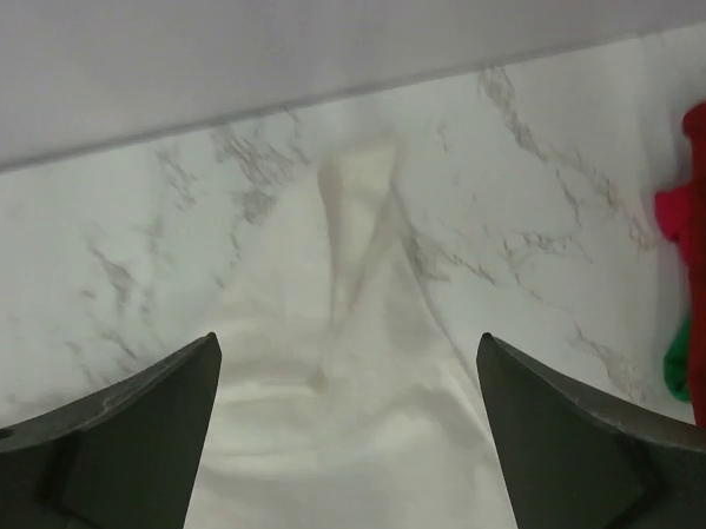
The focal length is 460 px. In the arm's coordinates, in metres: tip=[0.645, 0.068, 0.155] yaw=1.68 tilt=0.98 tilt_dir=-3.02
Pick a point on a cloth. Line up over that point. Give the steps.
Cloth: pixel (699, 226)
Spot straight below the gripper: (352, 341)
Error right in the image ≈ 0.188 m
Error up in the image ≈ 0.061 m
Image right, in the arm's axes = (cos(yaw), sin(yaw)) = (cos(1.68), sin(1.68)) = (-0.109, 0.994)
Image up, in the arm's axes = (-sin(yaw), cos(yaw)) = (-0.994, -0.109)
Move = error right × image right + error up × image up = 0.188 × (-0.109, 0.994) + 0.061 × (-0.994, -0.109) = (-0.081, 0.180) m
Target = tip + move = (0.645, 0.068) + (-0.081, 0.180) = (0.564, 0.248) m
Length of the move = √((-0.081)² + 0.180²) = 0.197 m
Already lined up (within 0.02 m)? 0.197 ≥ 0.02, so no
